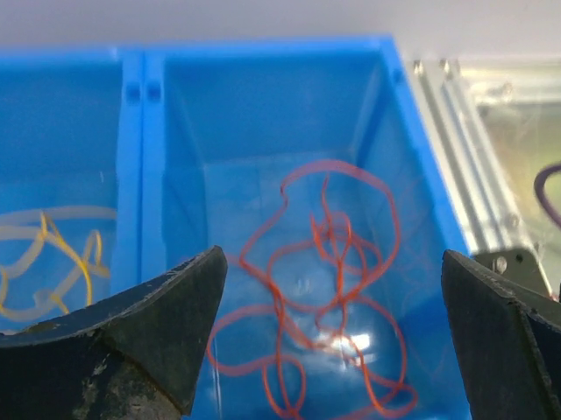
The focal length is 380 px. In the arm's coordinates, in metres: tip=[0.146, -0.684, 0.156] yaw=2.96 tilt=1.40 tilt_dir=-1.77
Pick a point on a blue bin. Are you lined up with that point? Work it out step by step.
Blue bin: at (48, 104)
Spot straight below the gripper: (317, 329)
Gap right in the picture ≈ -0.168 m
Gap up in the picture ≈ 0.107 m
Picture right, in the arm's axes = (cos(yaw), sin(yaw)) = (cos(2.96), sin(2.96)) = (-0.984, 0.181)
Picture up, in the arm's axes = (-sin(yaw), cos(yaw)) = (-0.181, -0.984)
Move = gap right * picture right + gap up * picture up = -0.168 * (-0.984, 0.181) + 0.107 * (-0.181, -0.984) = (0.146, -0.136) m
New position = tip + move = (0.146, -0.684) + (0.146, -0.136) = (0.292, -0.820) m
Distance to move = sqrt(0.146^2 + (-0.136)^2) = 0.200 m
Lined up (within 0.02 m)? 0.200 >= 0.02, so no
